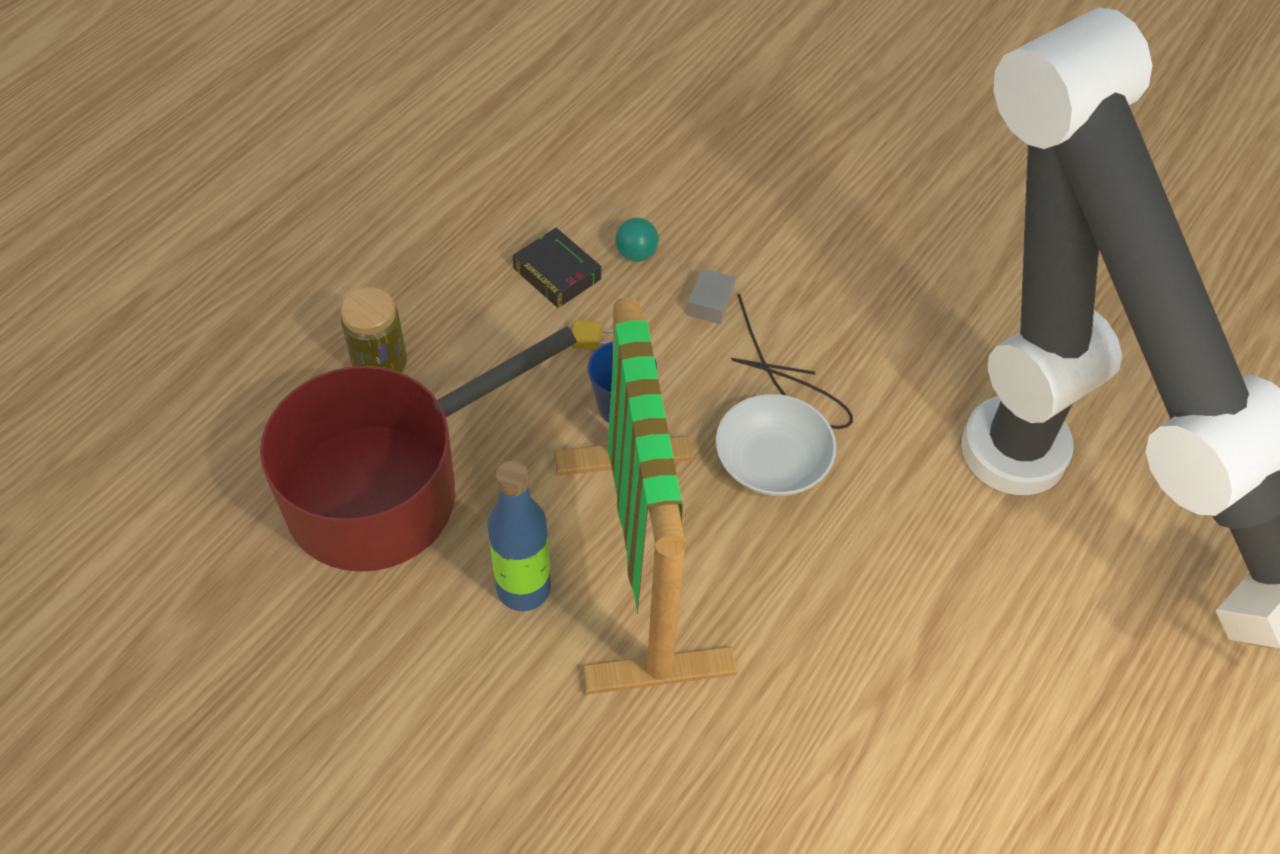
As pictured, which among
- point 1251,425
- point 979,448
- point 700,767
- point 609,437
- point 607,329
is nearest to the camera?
point 1251,425

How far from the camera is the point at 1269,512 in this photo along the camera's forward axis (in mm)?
1240

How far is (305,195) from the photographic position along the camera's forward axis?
71.29 inches

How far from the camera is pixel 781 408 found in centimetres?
160.4

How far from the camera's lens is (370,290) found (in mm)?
1580

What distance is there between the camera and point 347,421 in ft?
5.184

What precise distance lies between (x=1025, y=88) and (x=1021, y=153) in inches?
27.29

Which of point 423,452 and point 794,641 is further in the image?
point 423,452

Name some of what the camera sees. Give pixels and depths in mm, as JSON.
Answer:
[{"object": "bowl", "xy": [775, 444], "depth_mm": 1597}, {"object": "charger", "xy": [588, 334], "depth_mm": 1660}]

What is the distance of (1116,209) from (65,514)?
1155mm

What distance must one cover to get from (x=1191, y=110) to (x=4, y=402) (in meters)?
1.635

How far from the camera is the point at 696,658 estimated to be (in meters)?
1.432

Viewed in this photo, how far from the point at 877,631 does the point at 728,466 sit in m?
0.251

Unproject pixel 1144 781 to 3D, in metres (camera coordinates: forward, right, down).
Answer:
(1.379, 0.513, 0.360)

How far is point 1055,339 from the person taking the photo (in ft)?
4.574

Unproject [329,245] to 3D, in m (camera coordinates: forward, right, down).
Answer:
(1.762, -0.403, -0.236)

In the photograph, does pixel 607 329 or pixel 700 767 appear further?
pixel 607 329

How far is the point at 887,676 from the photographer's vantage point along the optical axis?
4.717ft
